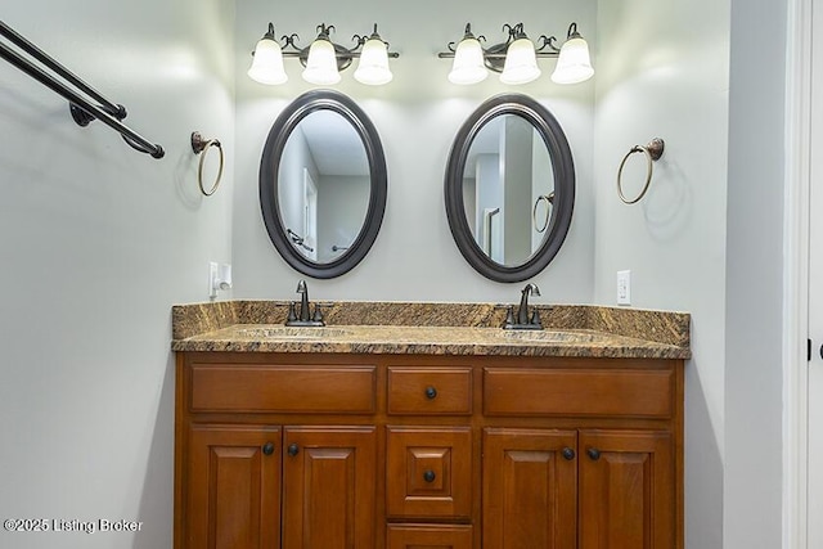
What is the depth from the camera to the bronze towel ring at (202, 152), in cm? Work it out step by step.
Edges: (198, 131), (210, 196)
Real size across the line of sight ~ 23.0 cm
Apparent size = sqrt((210 - 198)**2 + (196 - 131)**2) = 66 px
Focal length ~ 460 px
Distance from the camera = focal length * real size / apparent size = 460 * 23.0 / 66 = 160.3 cm
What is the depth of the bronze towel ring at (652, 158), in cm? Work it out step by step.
Edges: (655, 137), (626, 204)
Real size across the line of sight ~ 24.0 cm
Apparent size = sqrt((655 - 626)**2 + (204 - 137)**2) = 73 px
Distance from the camera = focal length * real size / apparent size = 460 * 24.0 / 73 = 151.2 cm
